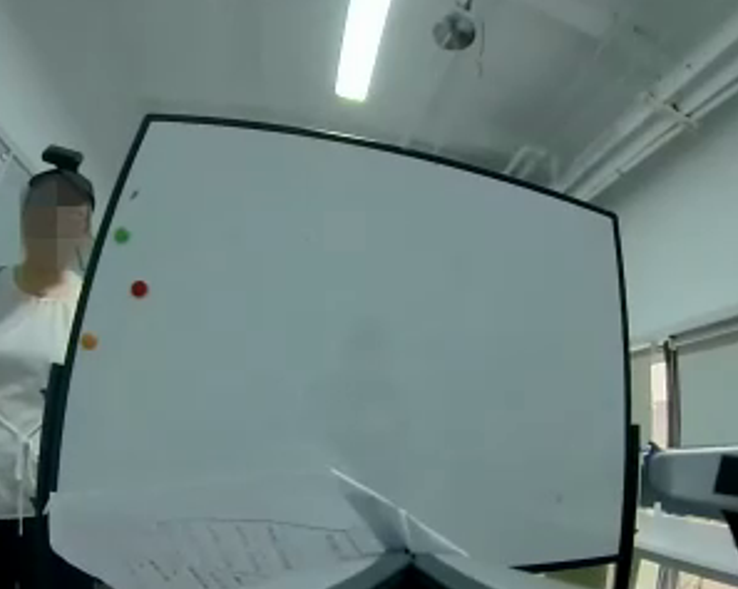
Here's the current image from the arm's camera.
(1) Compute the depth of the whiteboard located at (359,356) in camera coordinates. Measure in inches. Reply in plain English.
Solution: The depth of the whiteboard located at (359,356) is 26.8 in.
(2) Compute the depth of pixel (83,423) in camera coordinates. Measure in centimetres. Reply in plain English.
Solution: The estimated depth of pixel (83,423) from the camera is 56.7 cm.
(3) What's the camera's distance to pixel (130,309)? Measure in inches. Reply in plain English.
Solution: In this image, the depth of pixel (130,309) is roughly 25.7 in.
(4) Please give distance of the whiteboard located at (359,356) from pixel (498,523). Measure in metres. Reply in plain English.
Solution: The 3D distance between the whiteboard located at (359,356) and pixel (498,523) comes to 0.421 m.
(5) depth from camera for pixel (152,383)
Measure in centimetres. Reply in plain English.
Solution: Pixel (152,383) has a depth from the camera of 61.0 cm.
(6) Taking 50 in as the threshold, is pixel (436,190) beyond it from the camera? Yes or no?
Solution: No.
